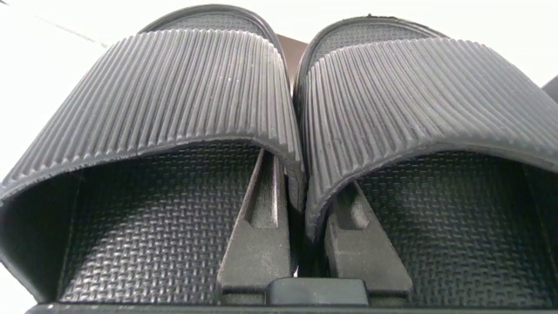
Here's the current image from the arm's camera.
measured depth of the spot at (215, 201): 14 centimetres.
